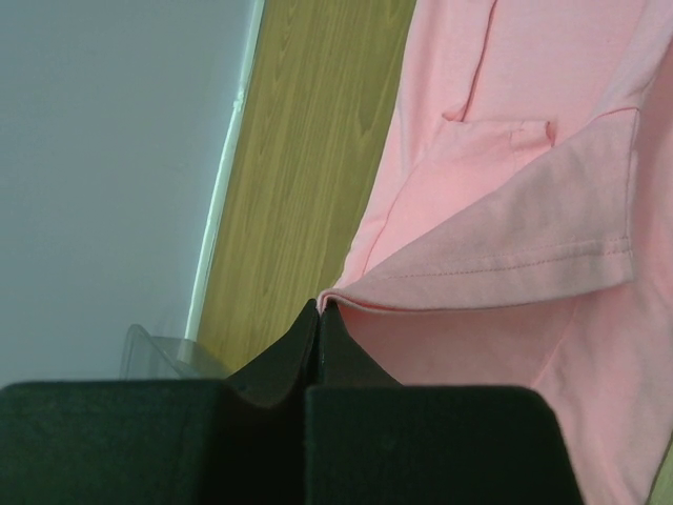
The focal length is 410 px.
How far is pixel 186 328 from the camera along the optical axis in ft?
2.077

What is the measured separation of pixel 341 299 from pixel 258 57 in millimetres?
489

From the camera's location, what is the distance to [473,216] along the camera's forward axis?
185mm

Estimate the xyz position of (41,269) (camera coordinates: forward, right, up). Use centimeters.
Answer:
(48.9, -35.8, -1.4)

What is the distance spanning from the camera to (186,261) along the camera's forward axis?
0.610 metres

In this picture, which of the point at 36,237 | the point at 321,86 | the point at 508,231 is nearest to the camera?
the point at 508,231

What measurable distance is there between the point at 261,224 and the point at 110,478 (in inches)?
18.95

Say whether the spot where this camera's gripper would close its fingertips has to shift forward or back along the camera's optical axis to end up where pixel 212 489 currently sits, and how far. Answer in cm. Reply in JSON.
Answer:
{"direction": "back", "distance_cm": 11.3}

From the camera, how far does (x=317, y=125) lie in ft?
1.440

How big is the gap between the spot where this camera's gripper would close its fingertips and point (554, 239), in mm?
117

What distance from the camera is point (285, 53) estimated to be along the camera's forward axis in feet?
1.615

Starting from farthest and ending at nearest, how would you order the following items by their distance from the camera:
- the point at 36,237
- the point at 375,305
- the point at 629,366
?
1. the point at 36,237
2. the point at 629,366
3. the point at 375,305

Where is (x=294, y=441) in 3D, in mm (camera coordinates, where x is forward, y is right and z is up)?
(50, -5, -22)

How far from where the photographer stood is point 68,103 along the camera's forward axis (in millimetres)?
461

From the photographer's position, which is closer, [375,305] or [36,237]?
[375,305]

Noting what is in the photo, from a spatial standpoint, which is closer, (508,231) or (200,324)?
(508,231)

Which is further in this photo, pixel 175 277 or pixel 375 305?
pixel 175 277

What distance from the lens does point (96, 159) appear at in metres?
0.496

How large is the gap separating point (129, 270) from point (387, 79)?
42.2cm

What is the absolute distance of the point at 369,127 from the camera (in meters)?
0.384

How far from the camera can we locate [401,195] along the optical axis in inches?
13.36

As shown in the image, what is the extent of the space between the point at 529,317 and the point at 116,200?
50.6cm

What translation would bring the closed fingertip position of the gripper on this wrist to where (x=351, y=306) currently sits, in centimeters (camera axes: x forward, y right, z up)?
(0.4, 1.0, -0.2)

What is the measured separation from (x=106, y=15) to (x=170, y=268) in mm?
322

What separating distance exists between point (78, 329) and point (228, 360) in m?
0.204

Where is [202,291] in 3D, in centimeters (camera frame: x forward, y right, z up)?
(60.6, -20.2, -4.9)

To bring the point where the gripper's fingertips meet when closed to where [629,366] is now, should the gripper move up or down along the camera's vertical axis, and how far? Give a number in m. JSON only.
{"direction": "down", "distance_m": 0.041}
